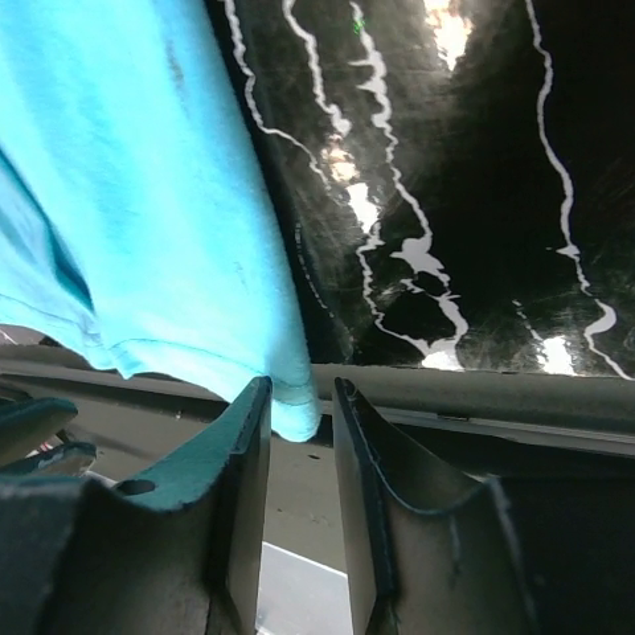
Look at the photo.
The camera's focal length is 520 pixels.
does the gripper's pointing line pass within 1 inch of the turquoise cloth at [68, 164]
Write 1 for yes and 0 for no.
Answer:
0
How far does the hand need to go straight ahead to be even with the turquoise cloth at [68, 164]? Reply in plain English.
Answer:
The remaining forward travel before the fingers are even with the turquoise cloth at [68, 164] is 4.2 centimetres.
